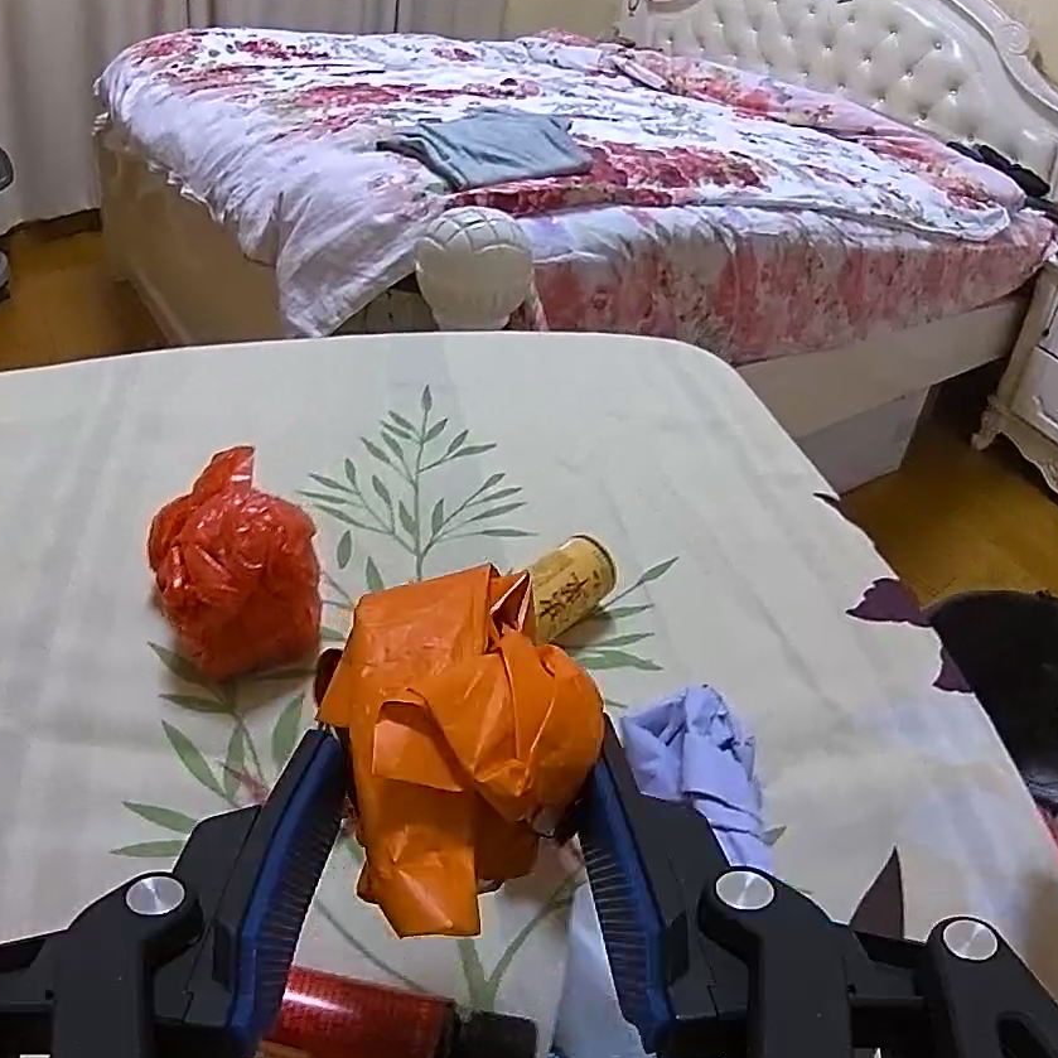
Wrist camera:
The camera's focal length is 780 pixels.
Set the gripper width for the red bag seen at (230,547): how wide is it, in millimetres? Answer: roughly 47 mm
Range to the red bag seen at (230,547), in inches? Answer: 8.3 in, roughly.
